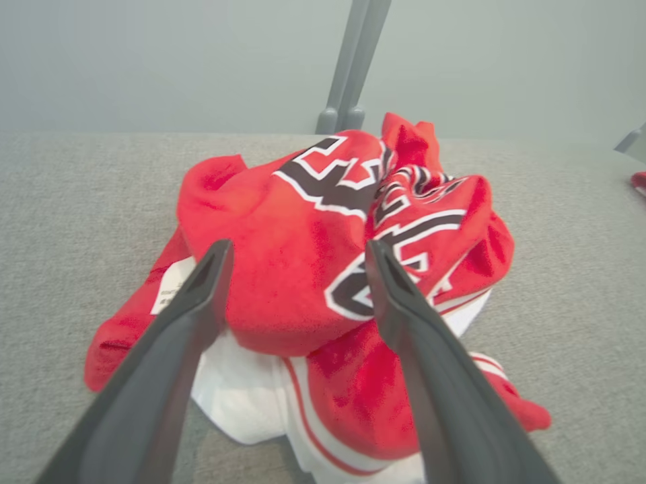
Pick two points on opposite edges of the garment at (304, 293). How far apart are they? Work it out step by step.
Real span ~ 15.7 cm
Edge pixels: (240, 441), (374, 137)
Span in pixels = sqrt((374 - 240)**2 + (441 - 137)**2) = 332 px
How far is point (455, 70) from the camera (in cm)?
66.6
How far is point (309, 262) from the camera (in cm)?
12.0
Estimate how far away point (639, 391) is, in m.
0.20
